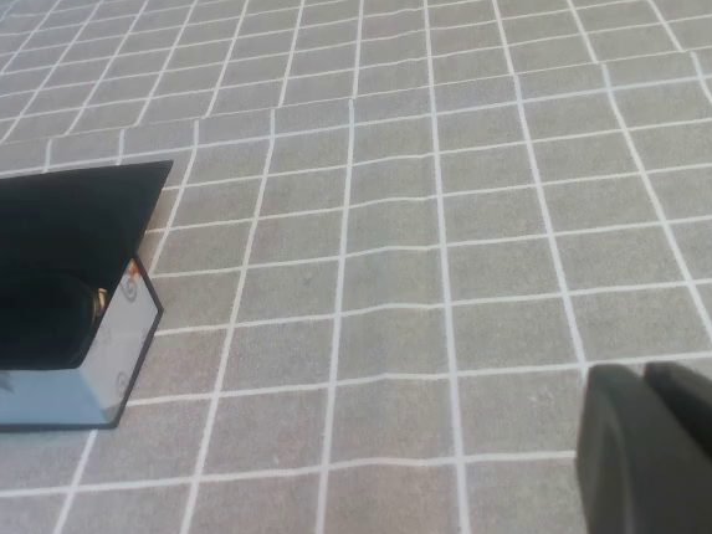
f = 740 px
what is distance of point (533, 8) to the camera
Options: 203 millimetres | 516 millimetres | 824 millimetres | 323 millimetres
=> 516 millimetres
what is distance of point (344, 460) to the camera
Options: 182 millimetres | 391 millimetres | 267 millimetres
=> 267 millimetres
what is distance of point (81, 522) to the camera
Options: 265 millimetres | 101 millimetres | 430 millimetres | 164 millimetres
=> 265 millimetres
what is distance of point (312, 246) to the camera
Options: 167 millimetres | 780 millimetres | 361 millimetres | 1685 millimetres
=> 361 millimetres
